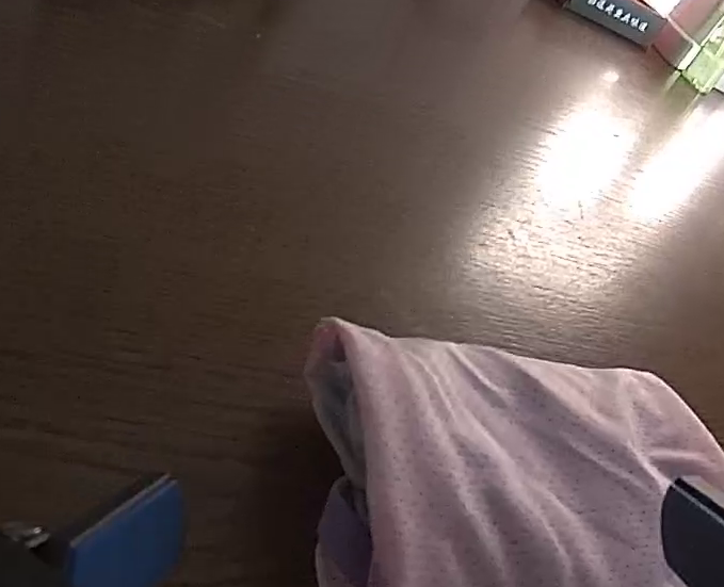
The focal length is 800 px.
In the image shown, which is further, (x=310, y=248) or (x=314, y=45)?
(x=314, y=45)

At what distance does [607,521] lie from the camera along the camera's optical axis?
0.574 ft

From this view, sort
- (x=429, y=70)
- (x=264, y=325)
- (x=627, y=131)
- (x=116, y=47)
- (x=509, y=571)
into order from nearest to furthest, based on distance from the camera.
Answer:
1. (x=509, y=571)
2. (x=264, y=325)
3. (x=116, y=47)
4. (x=429, y=70)
5. (x=627, y=131)

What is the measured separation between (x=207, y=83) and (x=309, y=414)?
0.16 metres

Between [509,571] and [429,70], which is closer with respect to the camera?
[509,571]

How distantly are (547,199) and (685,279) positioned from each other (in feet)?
0.29

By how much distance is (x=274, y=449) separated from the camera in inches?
8.19

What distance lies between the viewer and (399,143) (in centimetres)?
34.6

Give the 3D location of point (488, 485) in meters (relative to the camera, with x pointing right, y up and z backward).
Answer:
(0.028, -0.043, -0.174)

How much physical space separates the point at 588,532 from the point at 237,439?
9.2cm

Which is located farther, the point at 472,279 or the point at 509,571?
the point at 472,279

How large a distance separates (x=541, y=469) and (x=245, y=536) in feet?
0.24

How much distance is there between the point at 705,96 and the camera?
2.237 ft

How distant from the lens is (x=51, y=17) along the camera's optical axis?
0.961 ft

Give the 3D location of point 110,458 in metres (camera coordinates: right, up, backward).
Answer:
(-0.062, -0.040, -0.184)

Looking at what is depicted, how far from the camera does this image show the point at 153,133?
27.4 centimetres

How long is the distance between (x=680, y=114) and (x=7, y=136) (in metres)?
0.53

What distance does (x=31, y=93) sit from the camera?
258 millimetres

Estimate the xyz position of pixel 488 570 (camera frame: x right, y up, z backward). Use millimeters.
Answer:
(27, -61, -165)

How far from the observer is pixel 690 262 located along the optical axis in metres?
0.41

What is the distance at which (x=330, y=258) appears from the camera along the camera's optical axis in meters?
0.27

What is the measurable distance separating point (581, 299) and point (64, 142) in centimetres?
21.5

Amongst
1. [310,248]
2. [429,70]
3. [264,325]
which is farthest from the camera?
[429,70]
